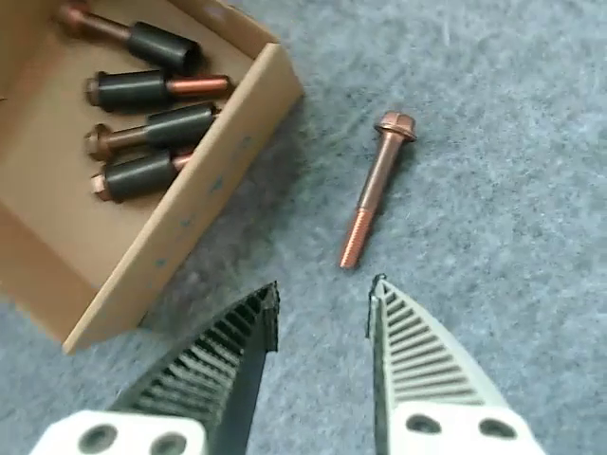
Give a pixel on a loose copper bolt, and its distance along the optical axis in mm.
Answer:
[375, 186], 197 mm

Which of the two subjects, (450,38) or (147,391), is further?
(450,38)

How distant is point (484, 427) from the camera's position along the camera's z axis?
0.080 m

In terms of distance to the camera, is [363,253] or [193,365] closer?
[193,365]

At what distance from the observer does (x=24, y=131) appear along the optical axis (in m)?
0.244

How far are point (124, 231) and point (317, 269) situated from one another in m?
0.106

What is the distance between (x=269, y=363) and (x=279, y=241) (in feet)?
0.199

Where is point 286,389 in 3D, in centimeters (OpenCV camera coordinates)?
(-0.8, 7.9, 21.0)

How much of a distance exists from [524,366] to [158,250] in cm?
16.8

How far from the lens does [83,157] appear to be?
23.6 centimetres

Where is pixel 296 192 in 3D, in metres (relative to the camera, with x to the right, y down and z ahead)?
(-0.003, -0.017, 0.213)

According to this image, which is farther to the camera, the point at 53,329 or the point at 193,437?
the point at 53,329

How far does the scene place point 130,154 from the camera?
0.224 m

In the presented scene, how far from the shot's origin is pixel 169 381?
0.288 ft

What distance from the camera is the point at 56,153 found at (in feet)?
0.786

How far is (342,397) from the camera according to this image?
0.204 meters

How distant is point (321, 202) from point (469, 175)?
6.9 centimetres

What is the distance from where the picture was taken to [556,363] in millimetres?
186

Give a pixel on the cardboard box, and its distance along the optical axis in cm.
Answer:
(200,181), 18.0 cm
